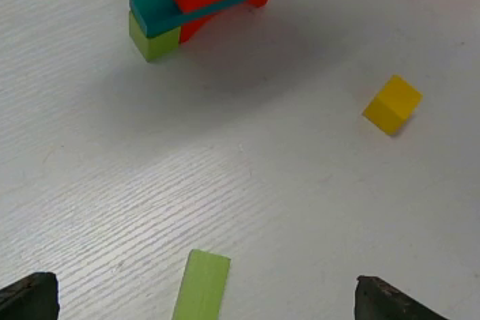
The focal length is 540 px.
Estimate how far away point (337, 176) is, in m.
0.360
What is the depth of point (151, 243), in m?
0.330
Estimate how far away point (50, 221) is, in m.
0.323
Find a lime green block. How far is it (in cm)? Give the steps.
Location: (197, 307)
Opposite edges: (180, 289), (220, 299)
Apparent size = √((220 − 180)² + (299 − 289)²) = 41 px
True size ≈ 2.4 cm
Distance from the camera = focal length × true size / apparent size = 540 × 2.4 / 41 = 31.6 cm
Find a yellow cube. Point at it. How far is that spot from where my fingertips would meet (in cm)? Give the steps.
Where the fingertips would meet: at (203, 287), depth ≈ 14.9 cm
Yellow cube: at (397, 100), depth ≈ 35.5 cm
Ahead = object depth − fingertip depth = 35.5 − 14.9 = 20.6 cm
Right of the fingertips ≈ 12.2 cm
Down from the fingertips ≈ -10.1 cm
Straight-line distance = √(ahead² + right² + down²) = √(20.6² + 12.2² + (-10.1)²) = 26.0 cm
